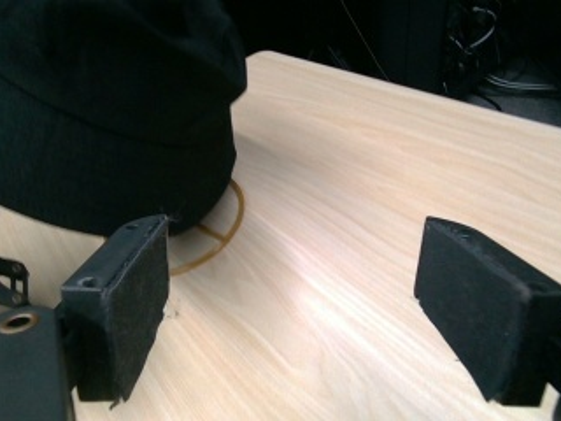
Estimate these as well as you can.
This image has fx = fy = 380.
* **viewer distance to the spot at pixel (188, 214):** 31 cm
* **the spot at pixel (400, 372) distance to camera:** 27 cm
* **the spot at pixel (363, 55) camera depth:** 147 cm
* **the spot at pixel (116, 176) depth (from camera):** 24 cm
